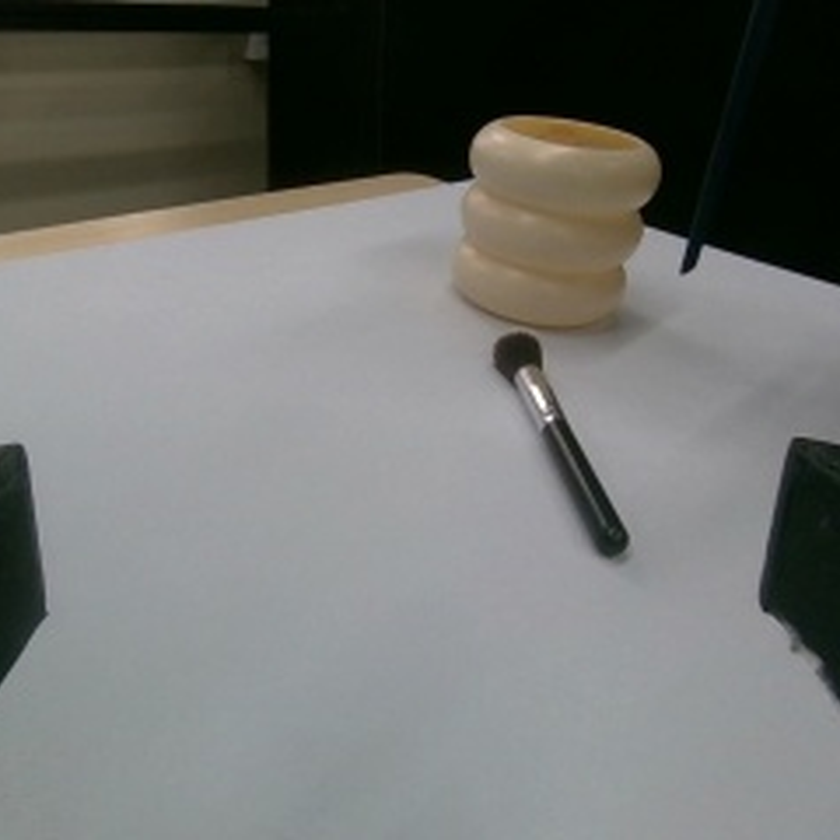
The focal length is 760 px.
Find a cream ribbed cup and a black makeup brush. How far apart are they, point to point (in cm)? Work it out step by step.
Cream ribbed cup: at (558, 194), depth ≈ 38.9 cm
Black makeup brush: at (519, 351), depth ≈ 37.1 cm
Offset in the image plane ≈ 8.6 cm
Depth offset = 38.9 - 37.1 = 1.8 cm
Distance = sqrt(offset in the image plane^2 + depth offset^2) = sqrt(8.6^2 + 1.8^2) = 8.8 cm
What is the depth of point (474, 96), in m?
1.309
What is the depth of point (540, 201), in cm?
39.5
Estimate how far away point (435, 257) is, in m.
0.516
